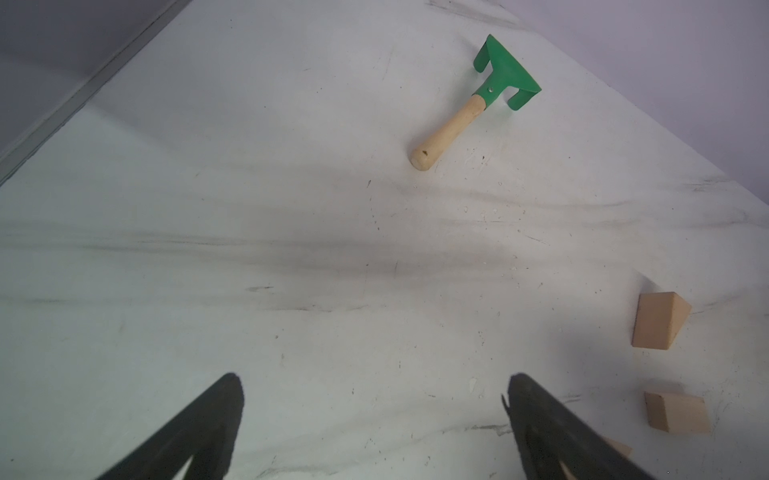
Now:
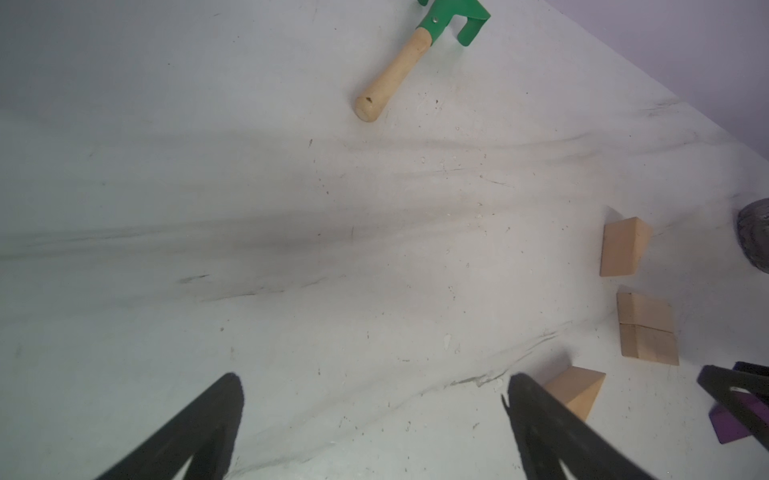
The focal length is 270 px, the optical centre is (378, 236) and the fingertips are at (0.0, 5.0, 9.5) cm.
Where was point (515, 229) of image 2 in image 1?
[547, 285]
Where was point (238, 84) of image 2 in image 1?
[315, 127]
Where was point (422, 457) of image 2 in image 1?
out of view
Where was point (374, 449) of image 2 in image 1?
[393, 476]
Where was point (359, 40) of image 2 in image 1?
[419, 98]
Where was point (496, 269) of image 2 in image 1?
[525, 322]
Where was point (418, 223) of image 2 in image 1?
[456, 267]
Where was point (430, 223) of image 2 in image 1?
[467, 268]
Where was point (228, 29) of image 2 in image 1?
[313, 80]
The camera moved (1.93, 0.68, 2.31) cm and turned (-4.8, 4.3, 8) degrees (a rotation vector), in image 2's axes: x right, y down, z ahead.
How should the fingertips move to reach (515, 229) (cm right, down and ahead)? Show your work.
In image 1: (547, 285)
Lens distortion: small, but non-square pixels can throw off triangulation
Estimated depth ~ 25.5 cm
Right of the camera = (x - centre x) * depth / focal length = (515 - 378) * 25.5 / 270 = 12.9 cm
Down from the camera = (y - centre y) * depth / focal length = (229 - 236) * 25.5 / 270 = -0.7 cm
From the fingertips = (right, down, depth) - fingertips = (12.9, -0.7, 25.5) - (0.0, 5.0, 9.5) = (12.9, -5.7, 16.0) cm
Between the fingers? no
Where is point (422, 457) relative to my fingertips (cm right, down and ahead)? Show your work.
In image 1: out of view, so can't triangulate
Estimated depth ~ 18.6 cm
Right of the camera ~ 3.0 cm
Down from the camera ~ 14.3 cm
From the fingertips = (right, down, depth) - fingertips = (3.0, 14.3, 18.6) - (0.0, 5.0, 9.5) = (3.0, 9.3, 9.1) cm
Between the fingers? no
